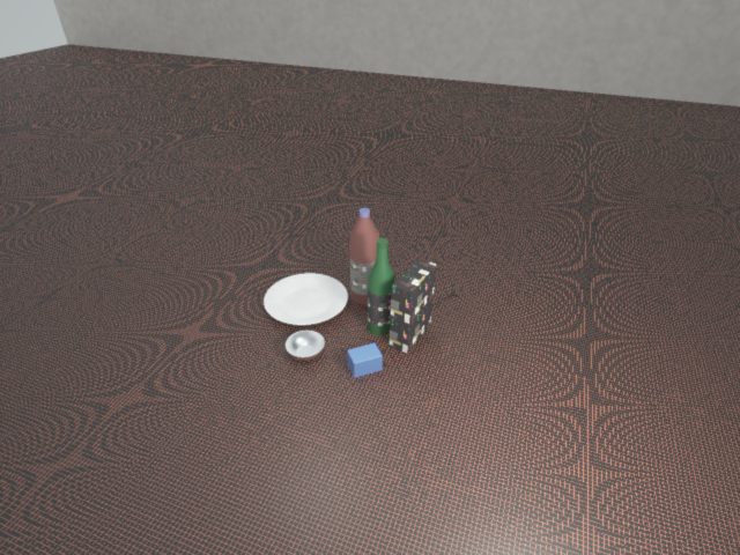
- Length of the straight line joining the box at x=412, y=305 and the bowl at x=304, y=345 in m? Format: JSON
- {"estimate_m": 0.34}
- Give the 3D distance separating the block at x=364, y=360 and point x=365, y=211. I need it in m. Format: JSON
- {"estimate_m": 0.42}
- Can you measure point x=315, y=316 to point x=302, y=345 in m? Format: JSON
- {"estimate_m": 0.13}
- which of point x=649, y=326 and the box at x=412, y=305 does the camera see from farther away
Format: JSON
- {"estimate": "point x=649, y=326"}
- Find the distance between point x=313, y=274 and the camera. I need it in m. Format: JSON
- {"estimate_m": 1.61}
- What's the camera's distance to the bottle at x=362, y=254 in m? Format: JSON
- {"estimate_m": 1.41}
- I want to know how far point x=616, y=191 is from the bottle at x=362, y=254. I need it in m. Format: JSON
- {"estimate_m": 1.44}
